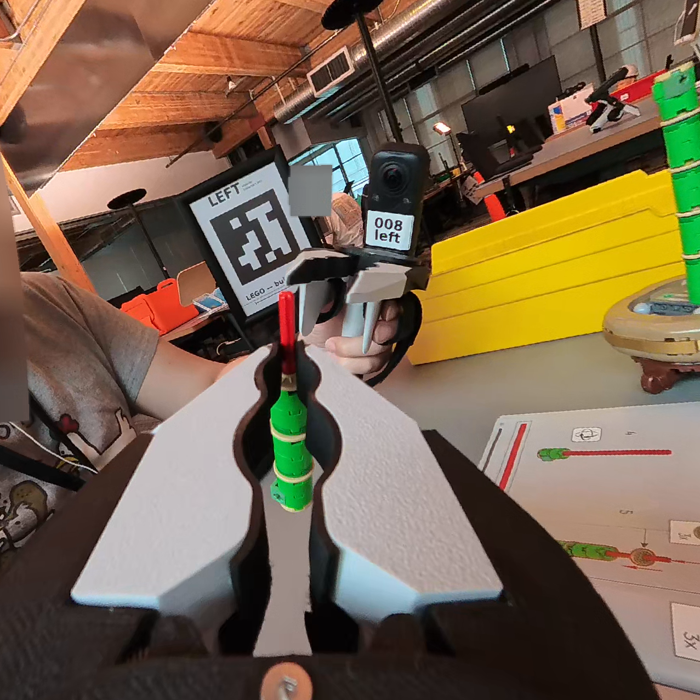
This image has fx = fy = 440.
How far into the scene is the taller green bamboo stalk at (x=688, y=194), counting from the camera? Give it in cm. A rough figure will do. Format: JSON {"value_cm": 29}
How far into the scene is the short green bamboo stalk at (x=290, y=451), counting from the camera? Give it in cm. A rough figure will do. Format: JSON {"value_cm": 16}
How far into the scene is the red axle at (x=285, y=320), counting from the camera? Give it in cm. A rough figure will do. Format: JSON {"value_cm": 14}
